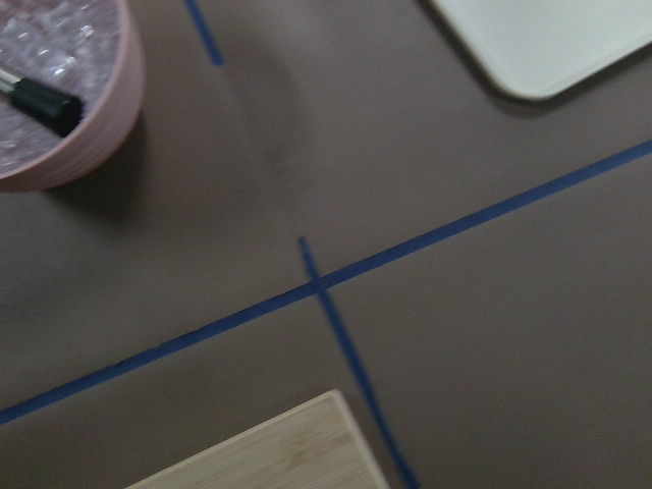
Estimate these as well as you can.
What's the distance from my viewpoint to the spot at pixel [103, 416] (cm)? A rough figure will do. About 34 cm from the camera.
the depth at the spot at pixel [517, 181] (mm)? Looks like 369 mm.
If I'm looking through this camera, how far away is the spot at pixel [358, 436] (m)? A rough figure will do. Maybe 0.33 m.
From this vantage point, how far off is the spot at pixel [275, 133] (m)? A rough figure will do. 0.39 m.
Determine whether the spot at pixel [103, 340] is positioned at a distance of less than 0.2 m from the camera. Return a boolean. false
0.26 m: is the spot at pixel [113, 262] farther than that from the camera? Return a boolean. true
